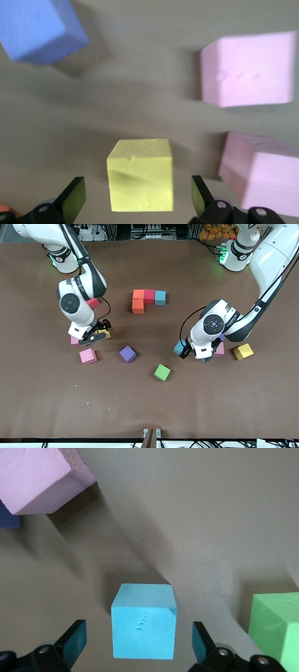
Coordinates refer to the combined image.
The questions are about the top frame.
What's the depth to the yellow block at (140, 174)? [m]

~0.175 meters.

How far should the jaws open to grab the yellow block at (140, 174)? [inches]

~2.5 inches.

